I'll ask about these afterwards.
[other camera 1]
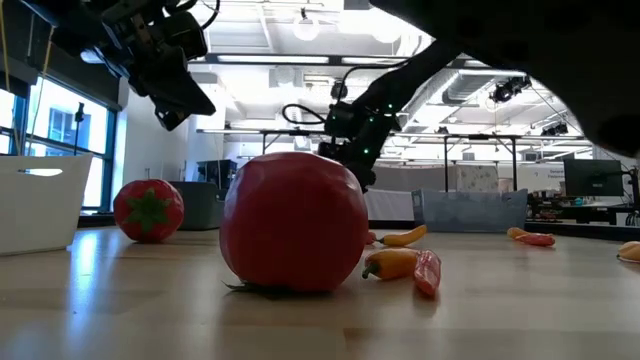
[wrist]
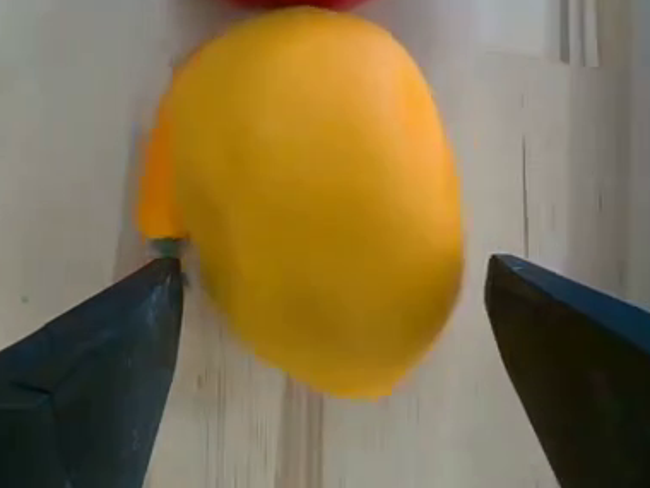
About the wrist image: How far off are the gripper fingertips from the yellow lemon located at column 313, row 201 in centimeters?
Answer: The yellow lemon located at column 313, row 201 is 2.0cm away.
